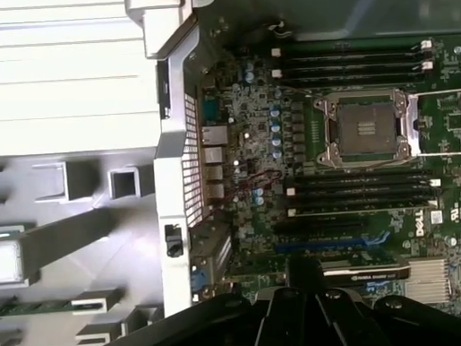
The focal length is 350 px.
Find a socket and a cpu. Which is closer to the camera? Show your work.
Socket: at (364, 128), depth: about 35.5 cm
Cpu: at (3, 262), depth: about 23.6 cm
Comparison: 23.6 < 35.5
Closer: cpu
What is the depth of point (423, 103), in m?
0.36
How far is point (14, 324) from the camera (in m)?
0.38
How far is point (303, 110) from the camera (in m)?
0.35
